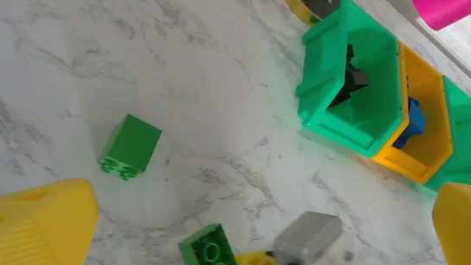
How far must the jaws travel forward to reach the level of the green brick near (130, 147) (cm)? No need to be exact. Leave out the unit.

14

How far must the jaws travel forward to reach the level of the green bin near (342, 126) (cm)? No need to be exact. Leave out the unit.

27

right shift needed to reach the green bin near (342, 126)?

Yes

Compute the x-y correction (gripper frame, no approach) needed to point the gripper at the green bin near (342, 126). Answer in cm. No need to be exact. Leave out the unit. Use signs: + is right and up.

9, -16

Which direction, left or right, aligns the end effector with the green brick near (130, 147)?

left

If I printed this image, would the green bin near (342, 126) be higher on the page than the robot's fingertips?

Yes

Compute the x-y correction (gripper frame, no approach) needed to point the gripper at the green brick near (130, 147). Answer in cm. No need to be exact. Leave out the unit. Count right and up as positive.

-11, -9

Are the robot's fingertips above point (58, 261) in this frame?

Yes

